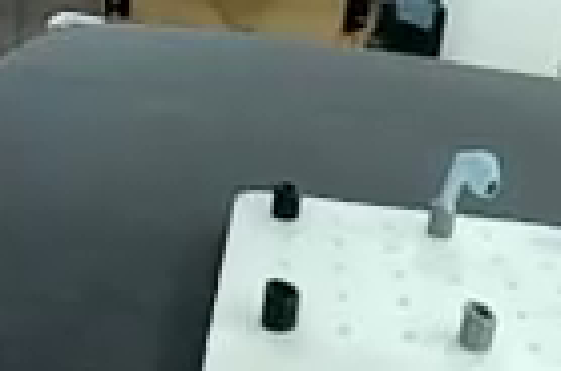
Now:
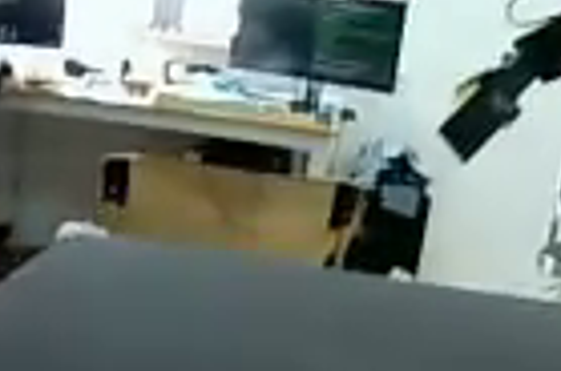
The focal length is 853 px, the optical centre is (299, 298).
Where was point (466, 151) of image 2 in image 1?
out of view
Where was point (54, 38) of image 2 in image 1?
out of view
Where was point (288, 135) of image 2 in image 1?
out of view
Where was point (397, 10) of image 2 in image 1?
out of view
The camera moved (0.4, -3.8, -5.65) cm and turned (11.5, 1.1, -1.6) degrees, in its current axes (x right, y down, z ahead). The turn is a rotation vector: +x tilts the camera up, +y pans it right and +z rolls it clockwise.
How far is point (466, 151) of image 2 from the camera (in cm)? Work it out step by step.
Match in image 1: out of view, so can't triangulate
Estimated depth ~ 38.5 cm
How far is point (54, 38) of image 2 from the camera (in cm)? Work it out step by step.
Match in image 1: out of view, so can't triangulate
Estimated depth ~ 262.0 cm
